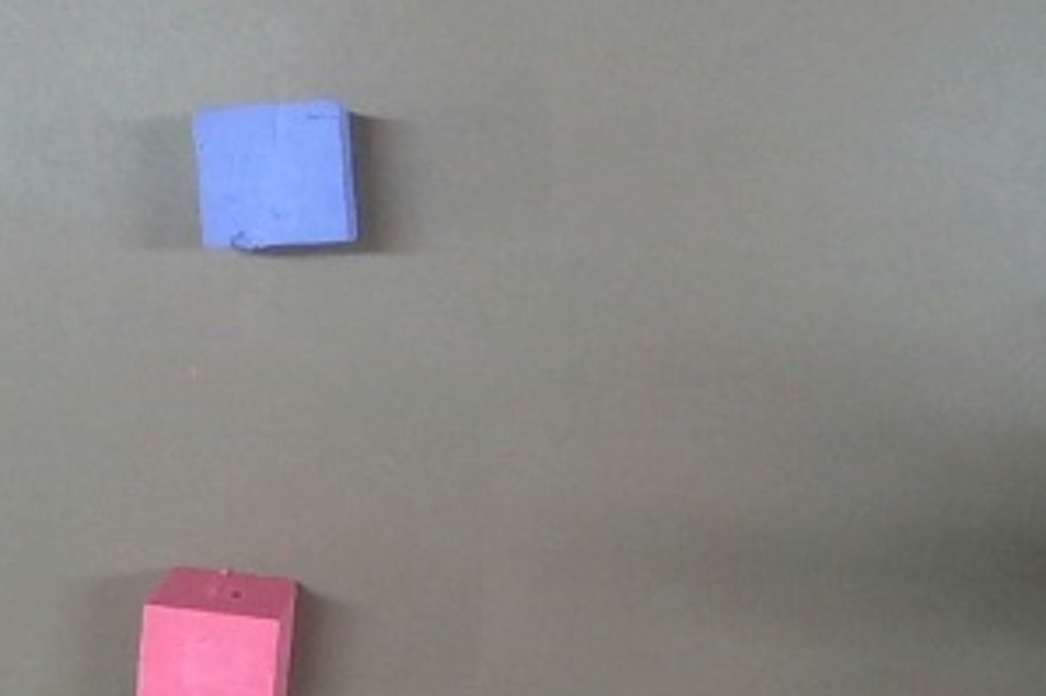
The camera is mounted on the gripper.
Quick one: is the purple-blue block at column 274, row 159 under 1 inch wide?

No.

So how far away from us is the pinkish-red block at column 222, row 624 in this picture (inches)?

Around 23.1 inches.

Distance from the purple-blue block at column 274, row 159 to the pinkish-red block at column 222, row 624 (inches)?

Around 7.9 inches.

